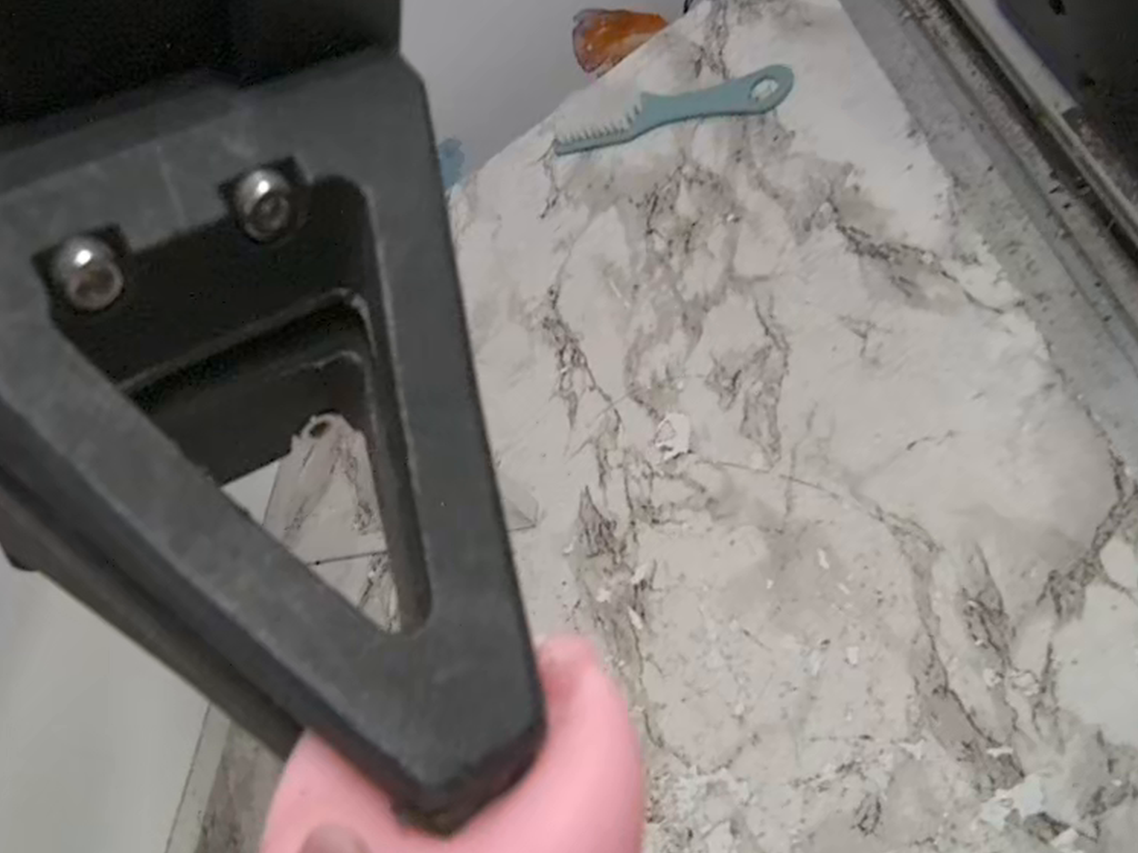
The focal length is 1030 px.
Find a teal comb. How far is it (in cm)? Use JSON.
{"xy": [748, 93], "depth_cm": 58.5}
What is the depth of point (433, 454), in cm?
9.7
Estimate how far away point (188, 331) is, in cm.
10.8
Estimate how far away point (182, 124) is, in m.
0.10
